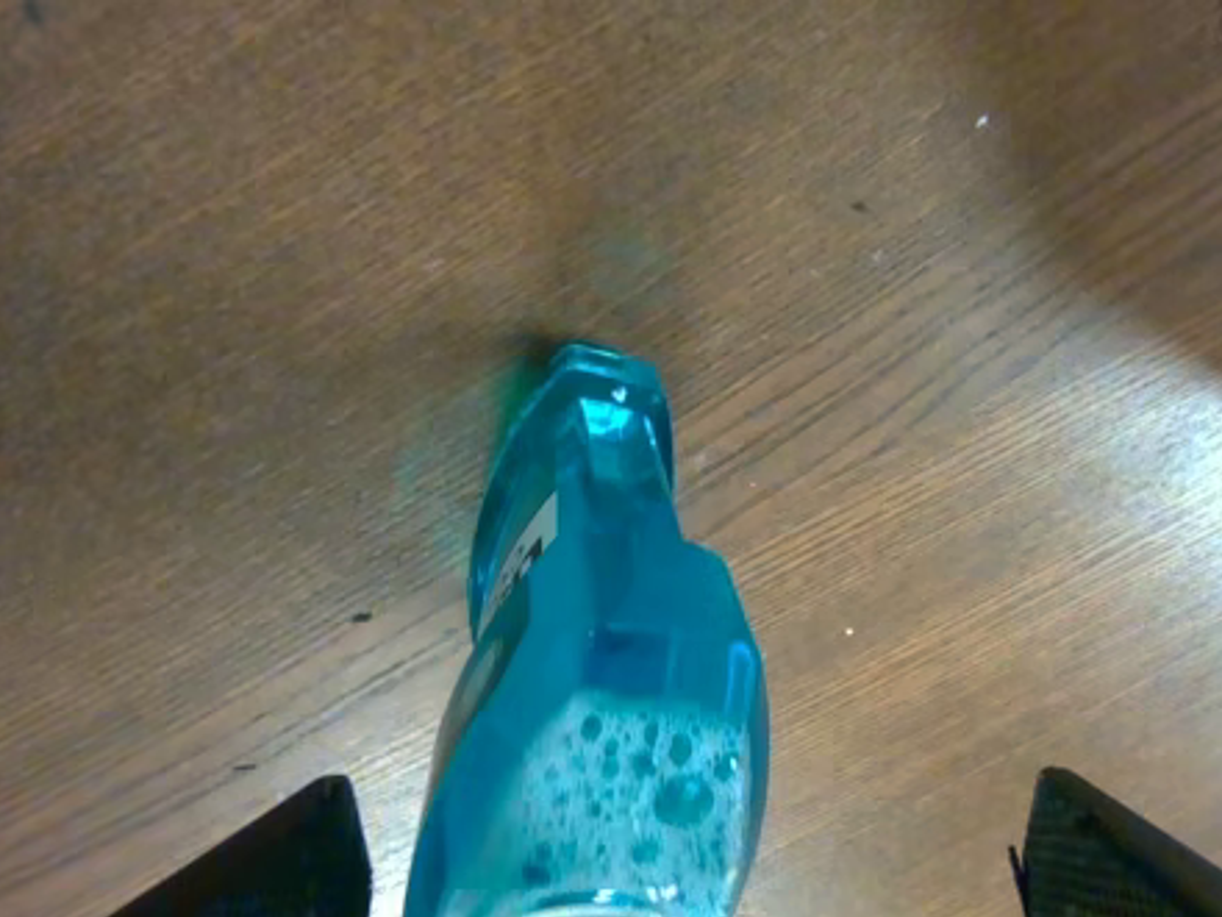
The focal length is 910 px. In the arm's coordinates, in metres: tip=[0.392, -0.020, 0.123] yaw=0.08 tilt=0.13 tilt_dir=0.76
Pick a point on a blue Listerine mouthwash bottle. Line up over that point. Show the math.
Blue Listerine mouthwash bottle: pixel (598, 782)
Going straight down, the gripper lands at: (695, 819)
Error right in the image ≈ -0.010 m
Error up in the image ≈ 0.006 m
Image right, in the arm's axes = (cos(yaw), sin(yaw)) = (cos(0.08), sin(0.08)) = (0.997, 0.080)
Image up, in the arm's axes = (-sin(yaw), cos(yaw)) = (-0.080, 0.997)
Move = error right × image right + error up × image up = -0.010 × (0.997, 0.080) + 0.006 × (-0.080, 0.997) = (-0.010, 0.005) m
New position = tip + move = (0.392, -0.020) + (-0.010, 0.005) = (0.382, -0.015) m
Distance to move = √((-0.010)² + 0.005²) = 0.011 m
Lined up before moving (within 0.02 m)? 0.011 < 0.02, so yes
